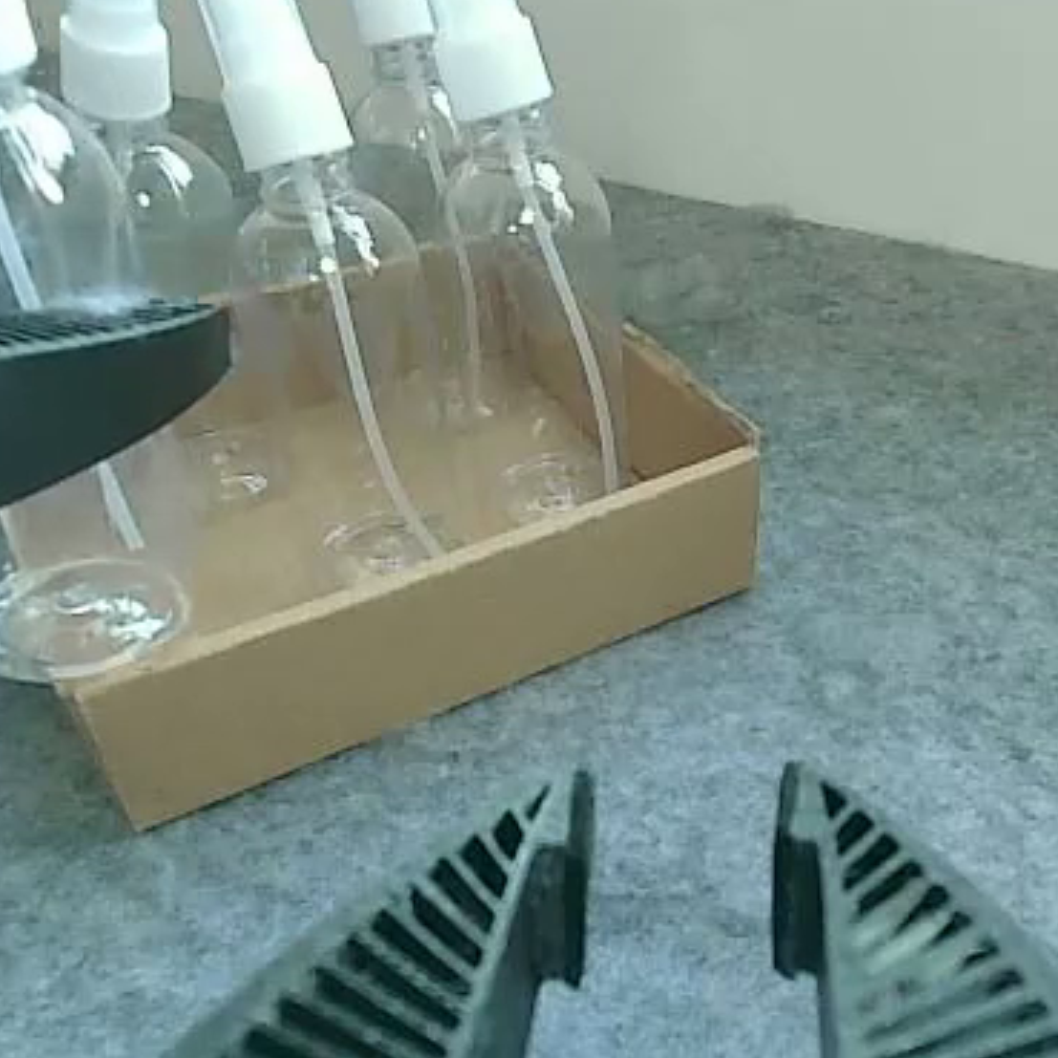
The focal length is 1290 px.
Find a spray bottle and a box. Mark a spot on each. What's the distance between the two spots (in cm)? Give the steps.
Spray bottle: at (316, 233), depth ≈ 26.9 cm
Box: at (250, 698), depth ≈ 25.7 cm
Offset in the image plane ≈ 9.6 cm
Depth offset = 26.9 − 25.7 = 1.2 cm
Total distance = √(offset in the image plane² + depth offset²) = √(9.6² + 1.2²) = 9.7 cm
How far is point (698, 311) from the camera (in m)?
0.434
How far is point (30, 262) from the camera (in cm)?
19.0
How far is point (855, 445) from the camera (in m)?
0.369
